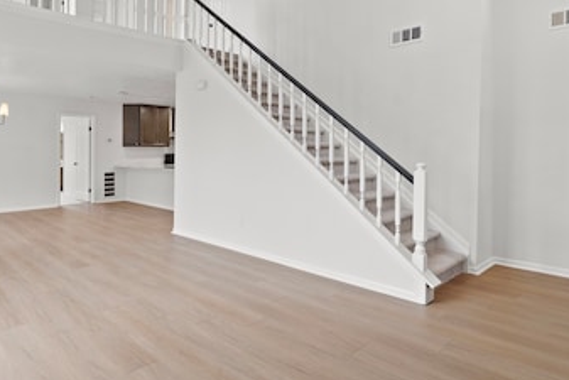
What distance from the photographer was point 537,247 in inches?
202

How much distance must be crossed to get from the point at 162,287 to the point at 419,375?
2.08 meters

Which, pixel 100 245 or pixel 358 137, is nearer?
pixel 358 137

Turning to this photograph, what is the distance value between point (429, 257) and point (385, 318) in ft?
4.24

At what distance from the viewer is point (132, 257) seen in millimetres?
4619

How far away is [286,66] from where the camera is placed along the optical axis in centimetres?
612

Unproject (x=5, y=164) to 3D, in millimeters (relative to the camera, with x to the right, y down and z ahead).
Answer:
(-5126, -440, 6975)

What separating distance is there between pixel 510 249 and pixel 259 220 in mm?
2674

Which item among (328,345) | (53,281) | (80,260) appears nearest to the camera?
(328,345)

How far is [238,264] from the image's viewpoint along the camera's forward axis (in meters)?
4.60

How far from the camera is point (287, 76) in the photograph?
4723mm

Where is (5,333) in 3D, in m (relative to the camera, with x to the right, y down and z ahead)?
(-1.88, 0.97, 2.67)

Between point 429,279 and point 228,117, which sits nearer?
point 429,279

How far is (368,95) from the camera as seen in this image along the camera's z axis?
212 inches

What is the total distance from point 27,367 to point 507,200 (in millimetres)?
4835

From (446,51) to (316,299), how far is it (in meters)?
2.95

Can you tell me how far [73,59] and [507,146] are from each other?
15.8 feet

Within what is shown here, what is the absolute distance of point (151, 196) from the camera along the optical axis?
848 centimetres

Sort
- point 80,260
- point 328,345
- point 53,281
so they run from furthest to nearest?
1. point 80,260
2. point 53,281
3. point 328,345

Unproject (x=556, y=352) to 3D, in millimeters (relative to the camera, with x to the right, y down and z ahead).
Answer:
(1638, 984, 3229)

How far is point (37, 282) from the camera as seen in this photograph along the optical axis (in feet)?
12.0

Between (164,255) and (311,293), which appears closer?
(311,293)

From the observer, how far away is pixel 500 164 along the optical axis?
17.0 feet
